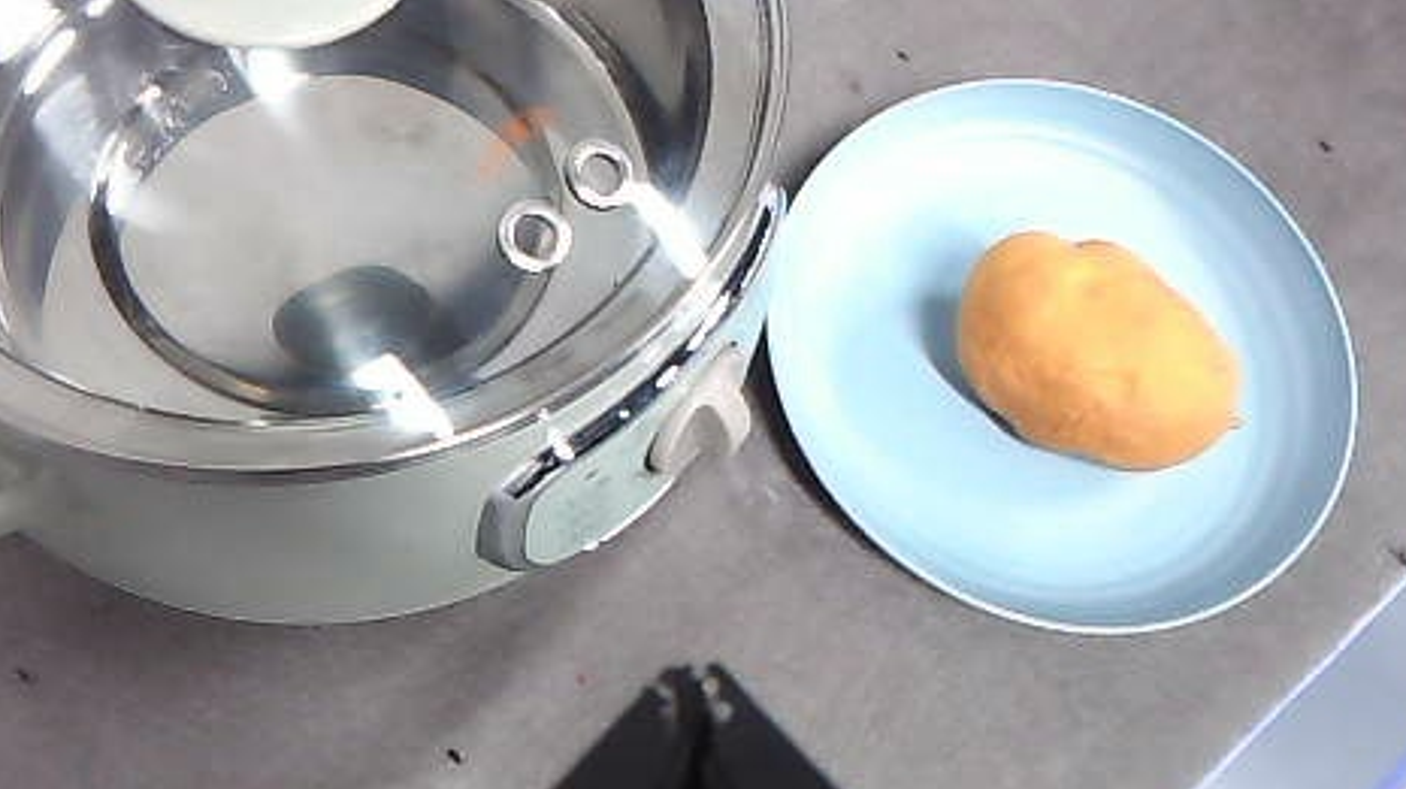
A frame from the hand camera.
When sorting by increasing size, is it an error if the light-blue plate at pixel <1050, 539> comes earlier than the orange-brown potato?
yes

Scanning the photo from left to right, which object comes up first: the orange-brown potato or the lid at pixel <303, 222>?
the lid

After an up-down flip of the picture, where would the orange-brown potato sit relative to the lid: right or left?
right

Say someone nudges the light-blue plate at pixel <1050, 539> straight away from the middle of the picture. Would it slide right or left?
right

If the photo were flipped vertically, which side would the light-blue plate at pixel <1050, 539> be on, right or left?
right

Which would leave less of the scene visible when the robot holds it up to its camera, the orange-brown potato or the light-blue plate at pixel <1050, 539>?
the light-blue plate

